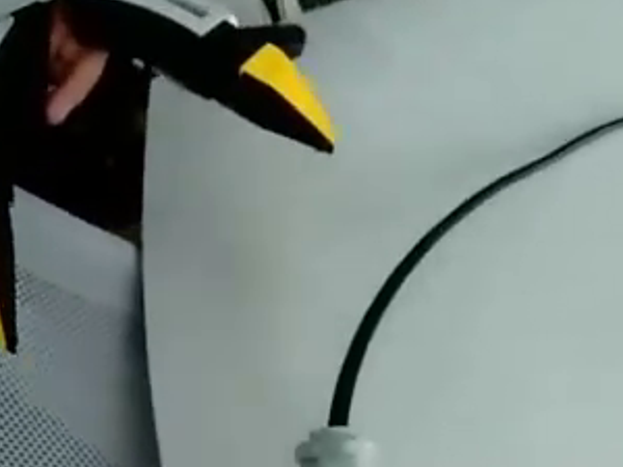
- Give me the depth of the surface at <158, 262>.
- Around 27.5 cm.
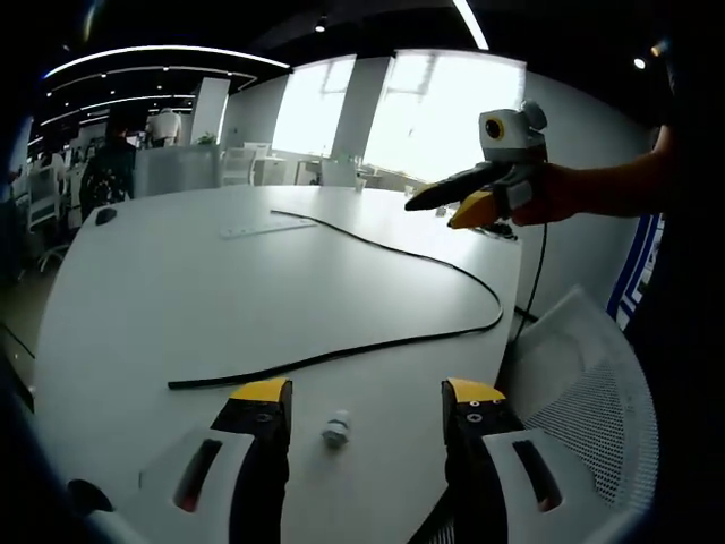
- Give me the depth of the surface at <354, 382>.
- Around 24.7 cm.
